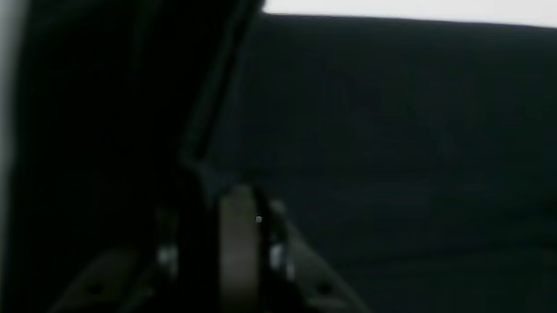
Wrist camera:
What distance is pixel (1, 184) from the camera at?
Looks like 16.1 cm.
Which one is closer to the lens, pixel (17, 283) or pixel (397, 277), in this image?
It looks like pixel (17, 283) is nearer.
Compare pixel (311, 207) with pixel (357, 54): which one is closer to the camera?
Pixel (311, 207) is nearer the lens.
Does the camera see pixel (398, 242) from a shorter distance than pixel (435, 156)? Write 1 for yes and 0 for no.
1
